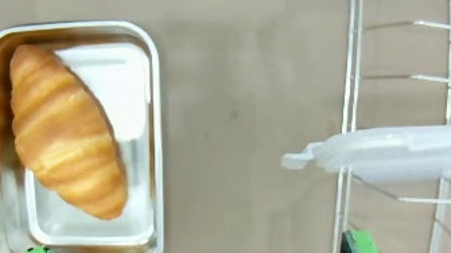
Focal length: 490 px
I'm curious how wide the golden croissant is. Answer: 2.7 inches.
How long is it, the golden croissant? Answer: 5.1 inches.
